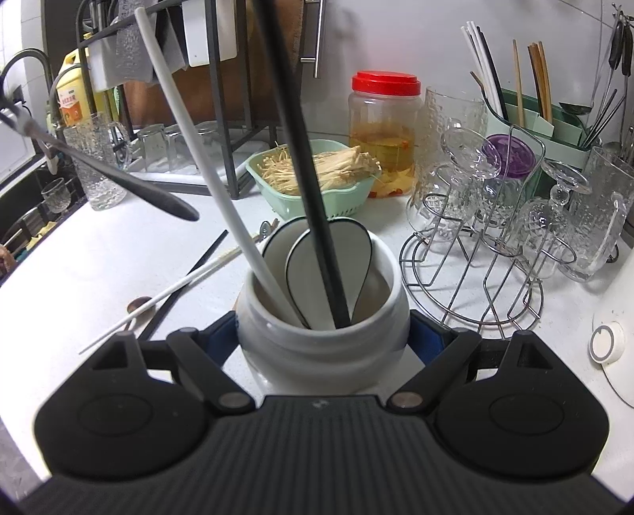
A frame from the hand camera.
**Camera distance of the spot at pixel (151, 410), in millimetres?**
46 mm

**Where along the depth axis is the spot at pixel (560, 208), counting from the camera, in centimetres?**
21.0 cm

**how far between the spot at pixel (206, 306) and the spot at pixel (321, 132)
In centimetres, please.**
35.4 cm

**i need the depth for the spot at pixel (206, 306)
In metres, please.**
0.258 m

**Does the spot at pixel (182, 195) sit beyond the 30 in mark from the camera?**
No

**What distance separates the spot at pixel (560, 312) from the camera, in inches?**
9.2 in

